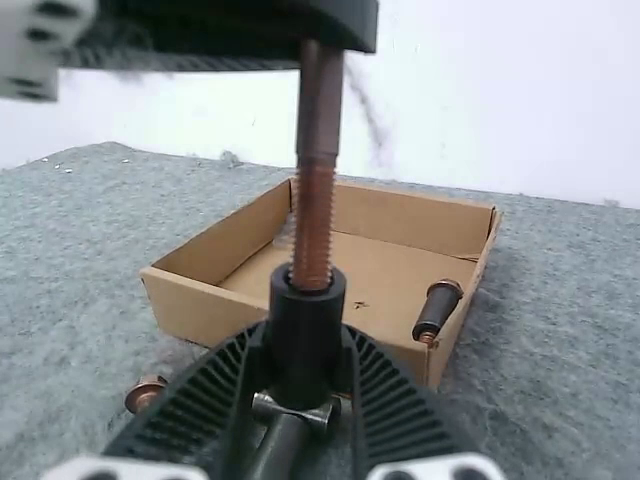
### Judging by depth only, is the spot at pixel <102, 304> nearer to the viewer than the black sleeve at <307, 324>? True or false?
False

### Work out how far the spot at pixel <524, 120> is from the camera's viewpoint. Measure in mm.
~378 millimetres

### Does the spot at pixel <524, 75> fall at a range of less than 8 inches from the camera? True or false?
False

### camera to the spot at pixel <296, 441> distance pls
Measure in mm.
~168 millimetres

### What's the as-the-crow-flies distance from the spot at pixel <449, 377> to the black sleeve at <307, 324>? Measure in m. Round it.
~0.13 metres

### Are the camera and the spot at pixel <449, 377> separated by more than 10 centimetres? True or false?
True

